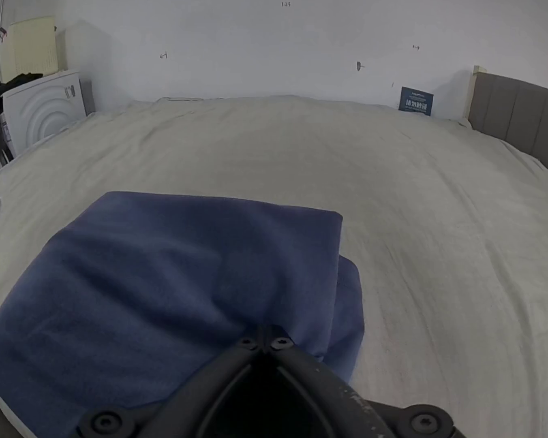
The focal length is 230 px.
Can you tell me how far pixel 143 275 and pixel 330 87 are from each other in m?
1.10

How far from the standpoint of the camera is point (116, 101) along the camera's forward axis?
1094mm

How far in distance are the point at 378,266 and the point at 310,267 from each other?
0.253ft

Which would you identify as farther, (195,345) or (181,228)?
(181,228)

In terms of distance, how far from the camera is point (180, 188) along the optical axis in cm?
23.8

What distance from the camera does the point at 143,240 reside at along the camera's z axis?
0.13m

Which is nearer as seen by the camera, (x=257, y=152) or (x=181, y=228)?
(x=181, y=228)

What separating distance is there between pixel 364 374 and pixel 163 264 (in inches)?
5.04

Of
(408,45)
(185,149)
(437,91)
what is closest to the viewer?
(185,149)

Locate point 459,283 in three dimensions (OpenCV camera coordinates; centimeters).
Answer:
(15.0, 5.0, 14.2)

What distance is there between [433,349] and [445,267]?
0.263ft

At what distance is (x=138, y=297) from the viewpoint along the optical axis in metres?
0.11

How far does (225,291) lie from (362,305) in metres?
0.09

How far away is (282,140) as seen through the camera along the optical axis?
35.5 cm

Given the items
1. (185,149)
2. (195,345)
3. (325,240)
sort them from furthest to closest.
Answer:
(185,149) > (325,240) > (195,345)

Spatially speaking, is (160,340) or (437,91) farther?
(437,91)

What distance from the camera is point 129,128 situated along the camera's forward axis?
0.50m

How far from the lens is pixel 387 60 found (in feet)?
2.66

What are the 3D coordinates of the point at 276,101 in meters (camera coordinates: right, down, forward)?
(0.009, -0.422, 0.760)

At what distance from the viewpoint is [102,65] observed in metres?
0.95

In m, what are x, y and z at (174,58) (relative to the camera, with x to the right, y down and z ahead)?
(-0.508, -0.835, 0.935)

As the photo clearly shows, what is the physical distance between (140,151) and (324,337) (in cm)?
38.3

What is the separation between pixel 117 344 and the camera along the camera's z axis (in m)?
0.09
